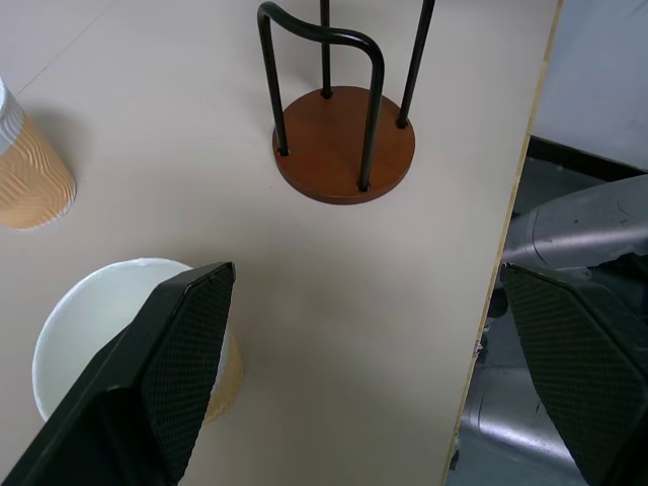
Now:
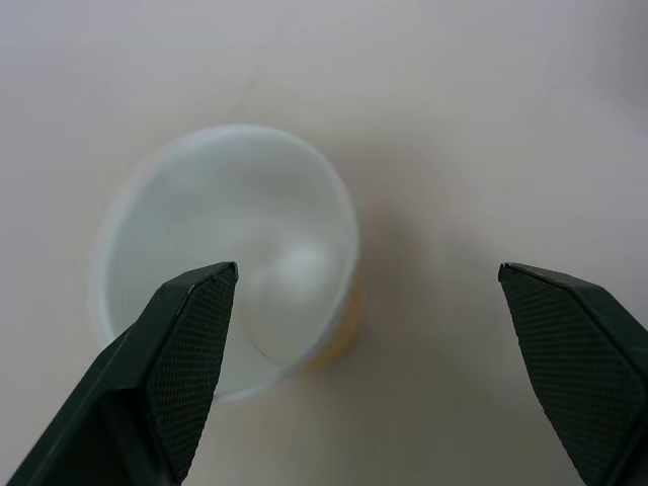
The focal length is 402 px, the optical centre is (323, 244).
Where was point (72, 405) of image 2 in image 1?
on the gripper
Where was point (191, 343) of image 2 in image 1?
on the gripper
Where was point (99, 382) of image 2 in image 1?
on the gripper
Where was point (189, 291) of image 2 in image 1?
on the gripper
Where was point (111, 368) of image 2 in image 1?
on the gripper
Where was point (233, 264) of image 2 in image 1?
on the gripper
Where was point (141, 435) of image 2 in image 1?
on the gripper
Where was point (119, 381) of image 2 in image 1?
on the gripper
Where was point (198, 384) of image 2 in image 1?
on the gripper
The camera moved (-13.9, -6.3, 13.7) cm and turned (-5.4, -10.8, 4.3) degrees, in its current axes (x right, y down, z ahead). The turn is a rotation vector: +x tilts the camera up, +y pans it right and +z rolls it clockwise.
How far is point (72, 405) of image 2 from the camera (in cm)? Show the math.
In image 1: it moves with the camera, so can't triangulate
Depth: about 5.7 cm
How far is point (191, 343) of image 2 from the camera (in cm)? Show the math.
In image 1: it moves with the camera, so can't triangulate
Depth: about 7.3 cm
